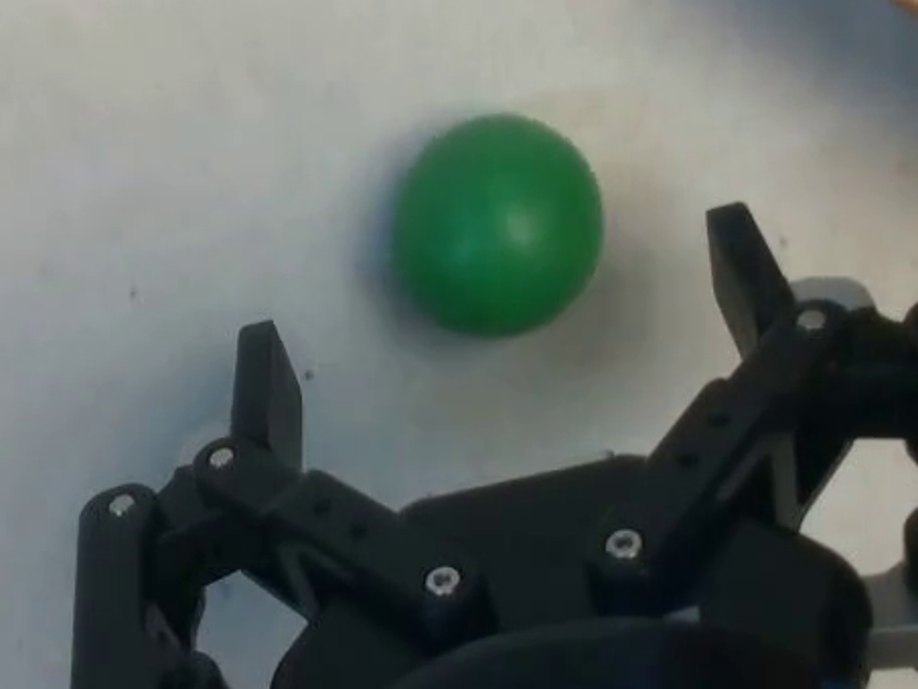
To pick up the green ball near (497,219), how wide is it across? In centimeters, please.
4.1 centimeters
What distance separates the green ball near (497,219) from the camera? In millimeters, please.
235 millimeters
